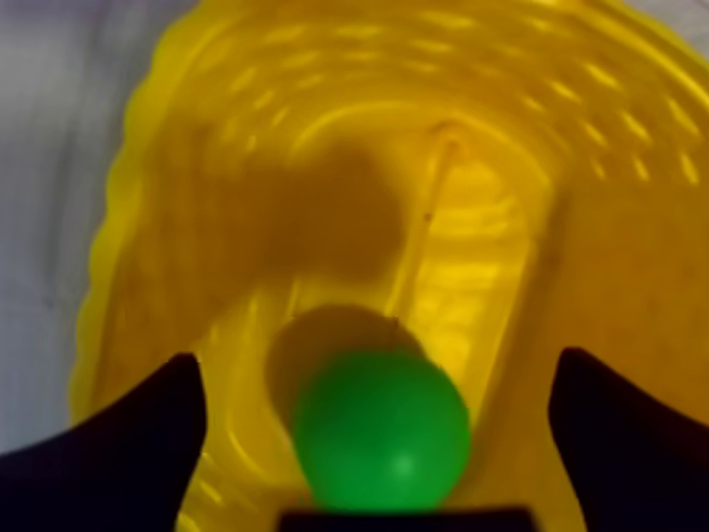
the pear seen at (382, 432) depth (from camera): 18 centimeters.
the point at (60, 30) depth: 20 centimeters.
the point at (310, 396) range from camera: 20 centimeters.
the point at (643, 244) depth: 18 centimeters.
estimated depth of the point at (408, 154): 21 centimeters.
3D dist the point at (408, 154) to the pear seen at (382, 432): 11 centimeters.
